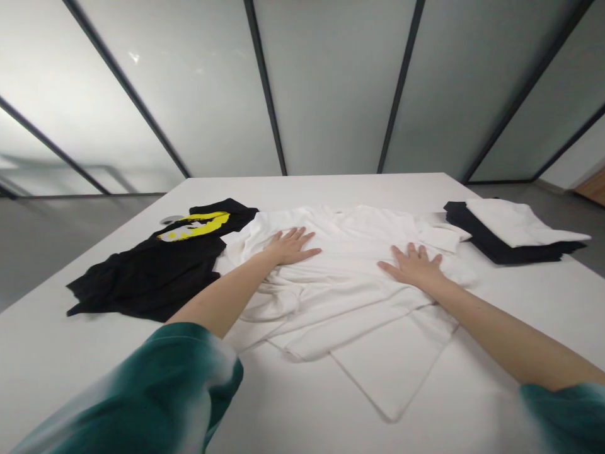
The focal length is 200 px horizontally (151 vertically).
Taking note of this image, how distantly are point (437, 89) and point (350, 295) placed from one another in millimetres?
2159

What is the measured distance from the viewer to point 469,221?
18.99 inches

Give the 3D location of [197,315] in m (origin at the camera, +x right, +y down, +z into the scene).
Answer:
(-0.138, 0.155, 0.277)

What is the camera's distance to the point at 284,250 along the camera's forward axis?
1.541ft

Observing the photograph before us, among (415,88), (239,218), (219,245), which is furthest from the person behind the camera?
(415,88)

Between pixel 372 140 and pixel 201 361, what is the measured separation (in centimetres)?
216.6

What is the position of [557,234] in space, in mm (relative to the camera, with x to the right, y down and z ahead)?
(575, 21, 379)

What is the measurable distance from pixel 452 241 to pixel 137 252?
2.598 feet

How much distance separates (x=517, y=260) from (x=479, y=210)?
0.593ft

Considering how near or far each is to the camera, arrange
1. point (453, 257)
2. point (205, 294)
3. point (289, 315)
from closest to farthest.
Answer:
point (205, 294), point (289, 315), point (453, 257)

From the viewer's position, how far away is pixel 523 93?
140.8cm

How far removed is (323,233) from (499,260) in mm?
427

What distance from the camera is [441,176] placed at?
801mm

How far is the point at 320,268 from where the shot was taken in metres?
0.434

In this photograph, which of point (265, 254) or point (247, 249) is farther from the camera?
point (247, 249)

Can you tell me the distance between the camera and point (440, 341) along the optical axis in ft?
0.938

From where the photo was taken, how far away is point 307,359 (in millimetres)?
290

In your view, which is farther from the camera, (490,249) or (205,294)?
(490,249)

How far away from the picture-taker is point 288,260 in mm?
462

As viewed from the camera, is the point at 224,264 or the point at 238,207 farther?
the point at 238,207

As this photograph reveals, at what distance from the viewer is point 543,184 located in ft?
7.322

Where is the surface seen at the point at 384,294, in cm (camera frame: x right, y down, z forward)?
(15.8, 17.2, 35.8)

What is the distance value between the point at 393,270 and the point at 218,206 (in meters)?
0.625
